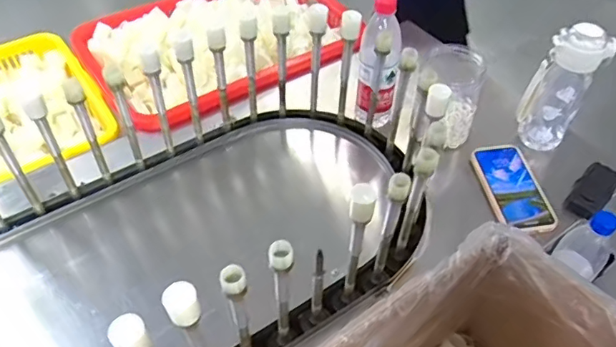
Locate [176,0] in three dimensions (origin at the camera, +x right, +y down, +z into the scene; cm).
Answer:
(-28.0, -36.8, 113.3)

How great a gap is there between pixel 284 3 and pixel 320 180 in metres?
0.42

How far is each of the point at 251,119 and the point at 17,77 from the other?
0.49m

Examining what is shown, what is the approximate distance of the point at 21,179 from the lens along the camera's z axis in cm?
69.6

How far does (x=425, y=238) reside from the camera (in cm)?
74.8

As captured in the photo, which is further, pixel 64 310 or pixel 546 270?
pixel 64 310

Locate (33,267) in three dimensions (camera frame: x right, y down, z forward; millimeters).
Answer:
(-398, 136, 763)

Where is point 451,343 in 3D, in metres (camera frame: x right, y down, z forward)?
(0.180, 0.213, 0.650)

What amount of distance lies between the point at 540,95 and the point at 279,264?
53.9 cm

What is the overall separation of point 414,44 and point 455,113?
1.074ft

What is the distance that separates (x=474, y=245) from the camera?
532 mm

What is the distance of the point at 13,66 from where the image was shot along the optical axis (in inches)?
40.60

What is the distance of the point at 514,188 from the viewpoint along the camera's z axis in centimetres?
80.7

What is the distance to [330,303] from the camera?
692mm

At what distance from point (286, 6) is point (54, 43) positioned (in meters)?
0.48

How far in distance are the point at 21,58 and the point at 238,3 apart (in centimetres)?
44.7

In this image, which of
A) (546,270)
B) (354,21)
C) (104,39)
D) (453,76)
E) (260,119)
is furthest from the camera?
(104,39)

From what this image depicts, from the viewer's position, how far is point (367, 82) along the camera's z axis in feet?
2.75

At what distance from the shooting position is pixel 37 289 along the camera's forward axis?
0.78 meters

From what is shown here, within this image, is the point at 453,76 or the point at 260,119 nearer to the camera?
the point at 453,76

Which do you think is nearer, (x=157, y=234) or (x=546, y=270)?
(x=546, y=270)

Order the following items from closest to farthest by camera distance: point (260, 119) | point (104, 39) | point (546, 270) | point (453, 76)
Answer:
point (546, 270)
point (453, 76)
point (260, 119)
point (104, 39)

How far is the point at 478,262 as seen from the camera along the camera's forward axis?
524mm
